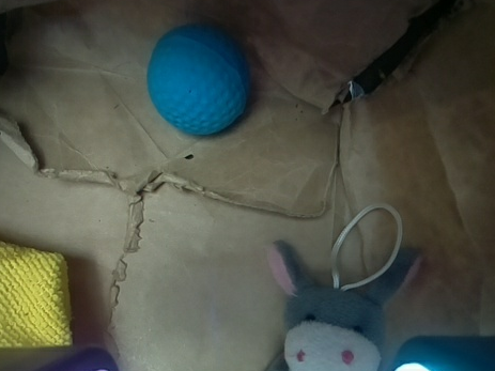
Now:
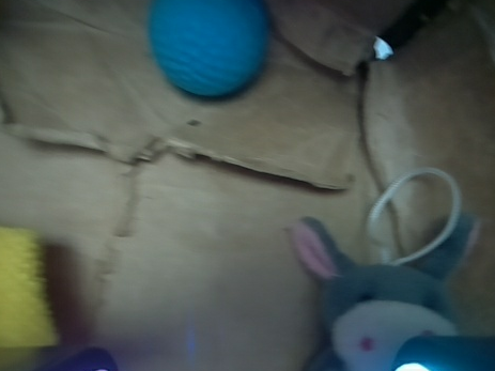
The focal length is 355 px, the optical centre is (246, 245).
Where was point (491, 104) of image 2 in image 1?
[432, 160]
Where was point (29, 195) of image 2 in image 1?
[60, 218]
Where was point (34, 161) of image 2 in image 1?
[64, 191]
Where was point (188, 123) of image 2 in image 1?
[186, 157]
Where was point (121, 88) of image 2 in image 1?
[131, 127]
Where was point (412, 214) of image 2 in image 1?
[375, 239]
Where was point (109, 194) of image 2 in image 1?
[121, 218]
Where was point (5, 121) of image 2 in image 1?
[39, 166]
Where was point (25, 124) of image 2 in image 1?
[54, 168]
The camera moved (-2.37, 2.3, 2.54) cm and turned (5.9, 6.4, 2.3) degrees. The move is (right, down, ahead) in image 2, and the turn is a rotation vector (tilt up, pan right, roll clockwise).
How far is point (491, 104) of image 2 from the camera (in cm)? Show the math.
Same point in image 1: (432, 160)
Lens distortion: too large to triangulate
Depth ≈ 9.7 cm
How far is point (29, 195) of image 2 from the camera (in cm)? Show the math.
Same point in image 1: (60, 218)
Lens distortion: too large to triangulate
Depth ≈ 11.1 cm
